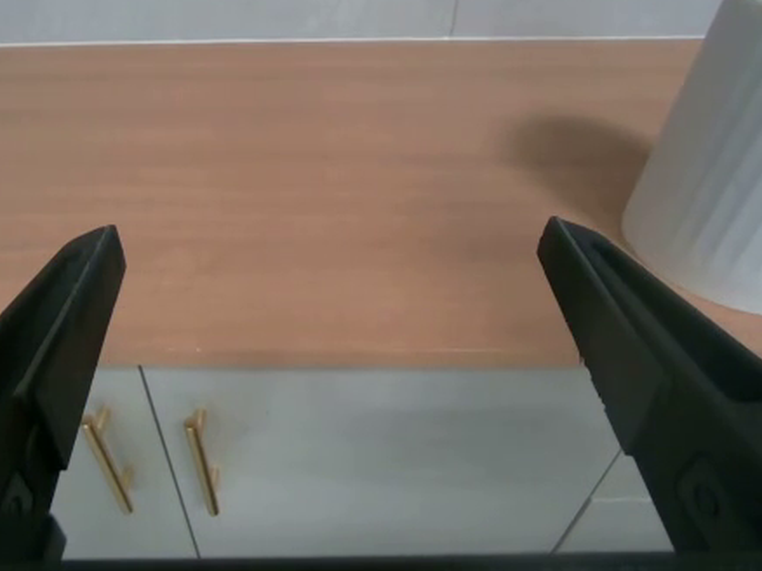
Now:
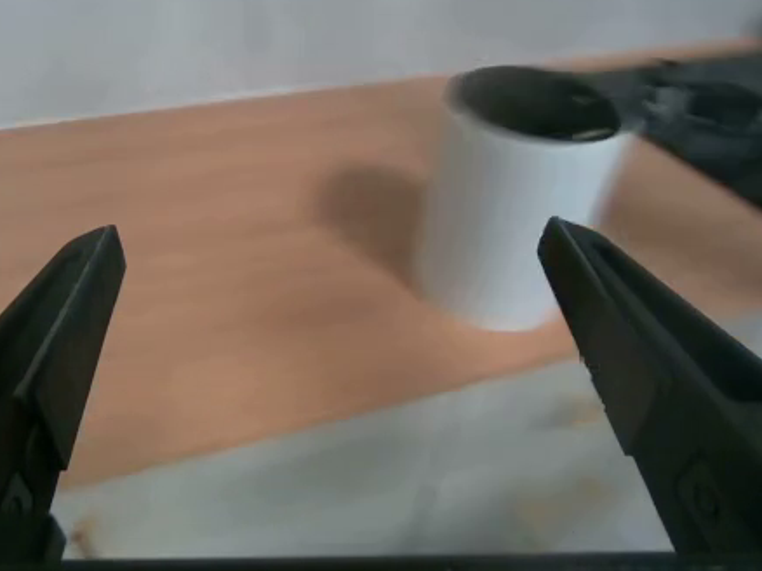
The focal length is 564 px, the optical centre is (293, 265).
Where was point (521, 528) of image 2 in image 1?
out of view
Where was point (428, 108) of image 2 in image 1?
[664, 64]
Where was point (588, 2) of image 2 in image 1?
out of view
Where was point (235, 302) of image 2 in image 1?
[400, 222]
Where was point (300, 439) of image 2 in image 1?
[452, 377]
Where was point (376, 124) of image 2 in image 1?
[593, 78]
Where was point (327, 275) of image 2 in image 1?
[513, 214]
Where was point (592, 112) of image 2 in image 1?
out of view
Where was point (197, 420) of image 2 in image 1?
[336, 328]
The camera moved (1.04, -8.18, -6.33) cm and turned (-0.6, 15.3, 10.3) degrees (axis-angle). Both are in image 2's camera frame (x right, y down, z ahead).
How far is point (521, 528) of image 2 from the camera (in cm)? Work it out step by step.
In image 1: out of view, so can't triangulate
Depth: about 81.9 cm
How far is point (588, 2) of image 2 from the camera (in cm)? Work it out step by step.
In image 1: out of view, so can't triangulate
Depth: about 100.1 cm
